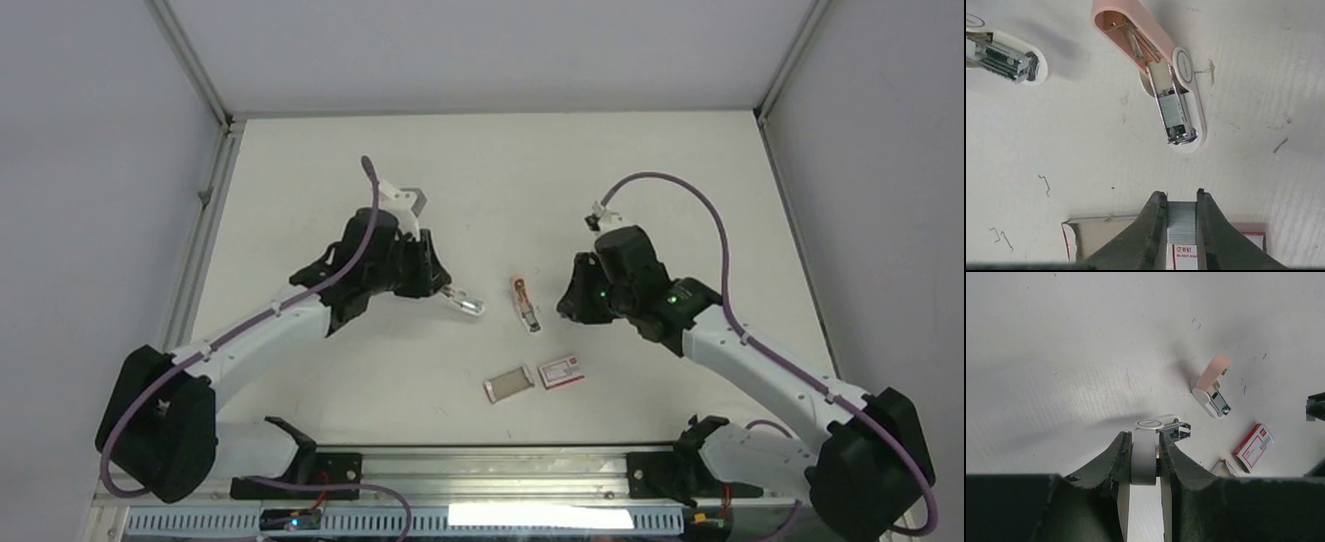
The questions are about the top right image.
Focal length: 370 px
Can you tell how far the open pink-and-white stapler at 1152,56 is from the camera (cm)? 22.6
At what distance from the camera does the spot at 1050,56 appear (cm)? 29.4
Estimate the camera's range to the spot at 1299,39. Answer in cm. 20.7
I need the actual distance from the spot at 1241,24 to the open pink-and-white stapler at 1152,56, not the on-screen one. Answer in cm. 5.7
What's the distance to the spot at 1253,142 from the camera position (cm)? 22.7
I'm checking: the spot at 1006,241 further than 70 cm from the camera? no
